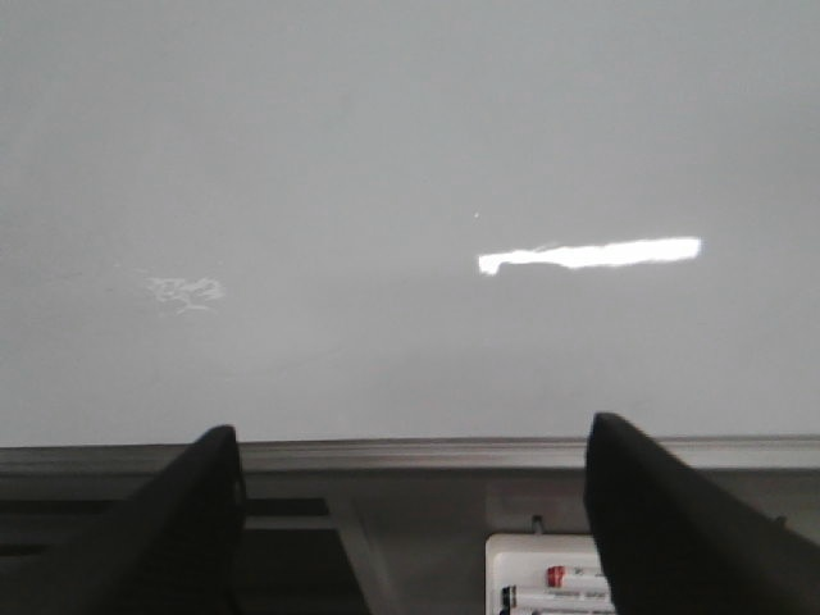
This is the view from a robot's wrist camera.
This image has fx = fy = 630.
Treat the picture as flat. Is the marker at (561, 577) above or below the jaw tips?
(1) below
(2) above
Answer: 1
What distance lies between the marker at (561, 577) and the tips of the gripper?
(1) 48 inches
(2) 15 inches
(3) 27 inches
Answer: 2
